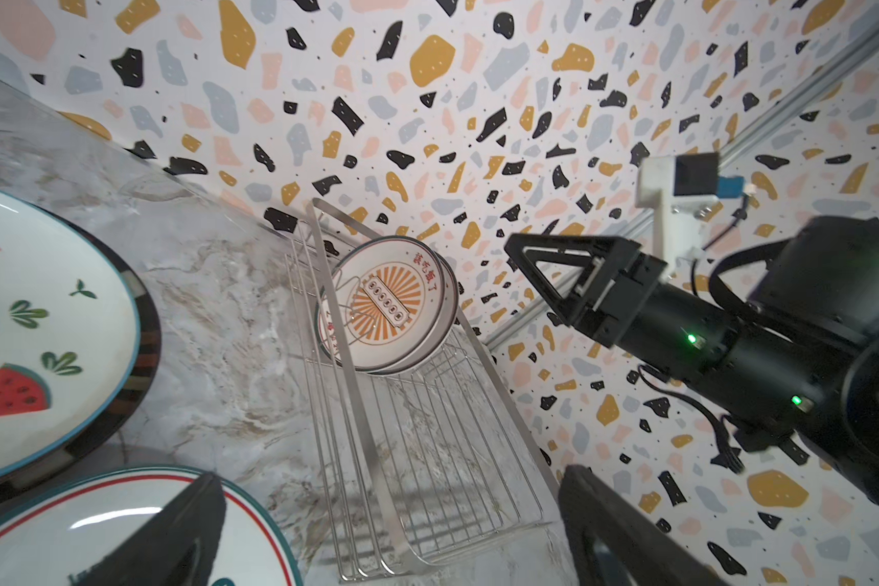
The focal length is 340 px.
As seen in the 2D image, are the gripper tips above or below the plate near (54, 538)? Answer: above
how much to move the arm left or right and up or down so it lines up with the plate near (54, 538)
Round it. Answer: left by 19 centimetres; down by 11 centimetres
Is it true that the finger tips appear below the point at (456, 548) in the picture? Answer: no
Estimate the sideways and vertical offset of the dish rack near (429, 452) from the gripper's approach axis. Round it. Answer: right by 5 centimetres; down by 31 centimetres
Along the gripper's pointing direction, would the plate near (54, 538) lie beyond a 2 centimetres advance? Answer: yes
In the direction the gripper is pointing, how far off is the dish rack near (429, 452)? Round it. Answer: approx. 26 centimetres
